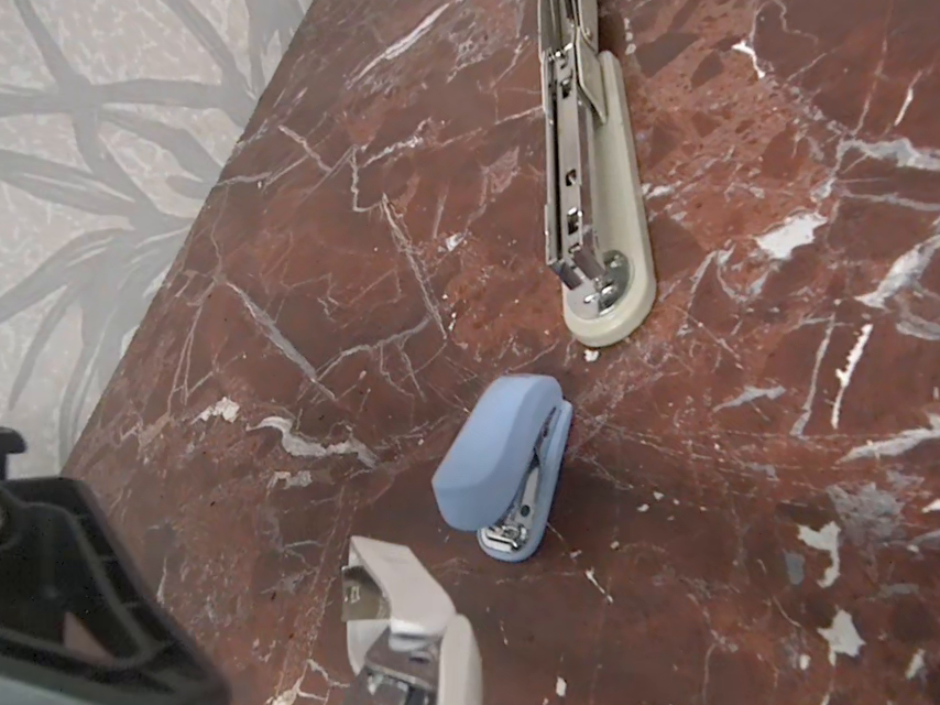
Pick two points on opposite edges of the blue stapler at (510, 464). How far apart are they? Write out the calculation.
Real size ≈ 4.0 cm
Edge pixels: (449, 450), (557, 475)
Size in the image = √((557 − 449)² + (475 − 450)²) = 111 px
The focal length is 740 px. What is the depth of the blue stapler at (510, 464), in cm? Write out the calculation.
Distance from the camera = focal length × real size ÷ size in the image = 740 × 4.0 ÷ 111 = 26.7 cm
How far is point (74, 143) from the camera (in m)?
0.67
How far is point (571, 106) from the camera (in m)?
0.32
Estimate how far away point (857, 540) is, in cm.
19.6
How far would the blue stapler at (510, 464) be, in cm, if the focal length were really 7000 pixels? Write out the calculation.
Distance from the camera = focal length × real size ÷ size in the image = 7000 × 4.0 ÷ 111 = 252.3 cm
